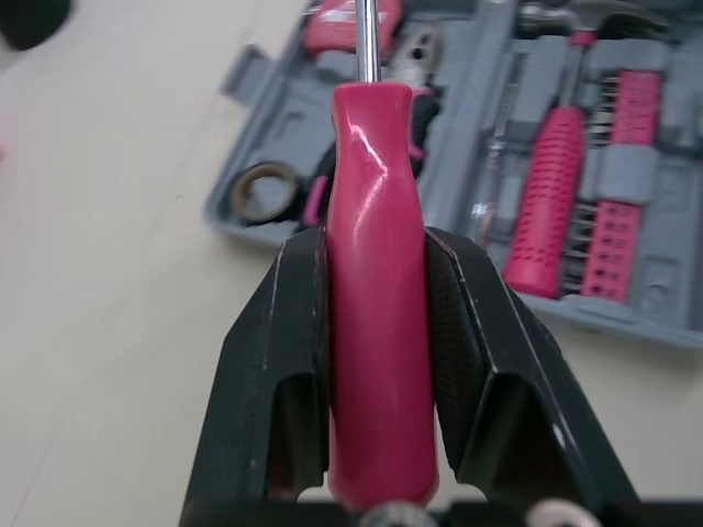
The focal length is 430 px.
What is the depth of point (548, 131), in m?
0.21
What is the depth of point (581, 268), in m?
0.18
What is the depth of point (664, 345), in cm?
16.0
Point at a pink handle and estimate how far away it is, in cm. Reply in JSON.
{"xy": [531, 273], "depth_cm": 17.7}
